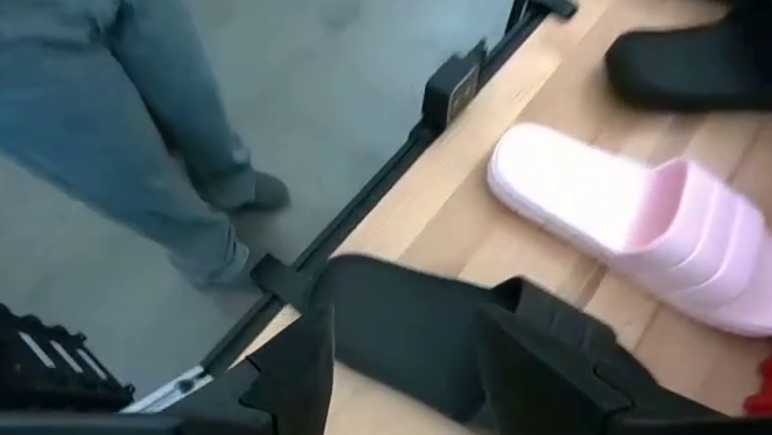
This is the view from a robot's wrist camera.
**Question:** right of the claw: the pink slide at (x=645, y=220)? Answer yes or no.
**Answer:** Yes.

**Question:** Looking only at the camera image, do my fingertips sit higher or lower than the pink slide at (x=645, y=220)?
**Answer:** Lower.

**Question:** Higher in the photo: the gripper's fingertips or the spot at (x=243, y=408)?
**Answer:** The gripper's fingertips.

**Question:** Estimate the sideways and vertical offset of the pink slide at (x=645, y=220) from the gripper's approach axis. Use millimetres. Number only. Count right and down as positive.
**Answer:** 205, 44

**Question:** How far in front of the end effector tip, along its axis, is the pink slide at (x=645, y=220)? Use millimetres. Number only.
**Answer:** 222

